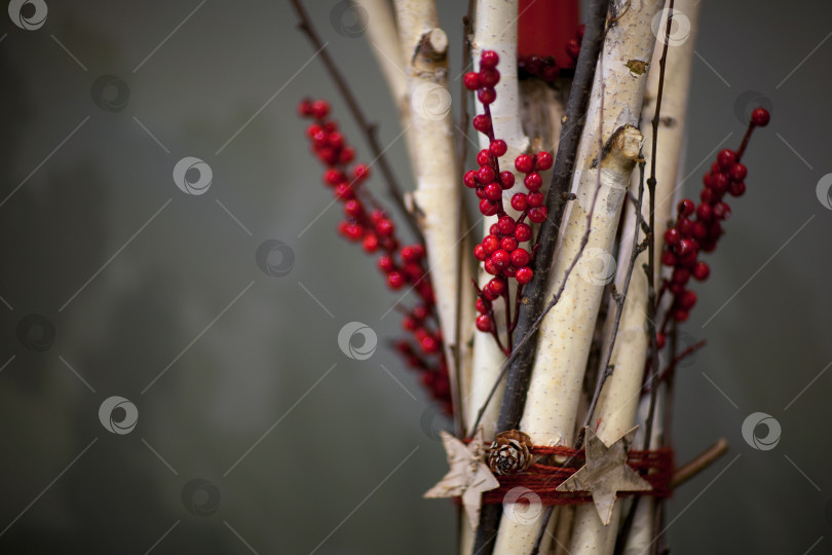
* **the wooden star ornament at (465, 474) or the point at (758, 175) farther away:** point at (758, 175)
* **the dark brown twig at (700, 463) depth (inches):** 25.9
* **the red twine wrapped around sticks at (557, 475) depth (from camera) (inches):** 22.1
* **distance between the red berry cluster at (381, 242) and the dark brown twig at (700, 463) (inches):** 11.5
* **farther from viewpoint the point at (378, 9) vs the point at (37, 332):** point at (37, 332)
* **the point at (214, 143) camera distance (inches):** 34.8
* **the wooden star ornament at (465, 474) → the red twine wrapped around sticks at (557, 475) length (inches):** 2.4
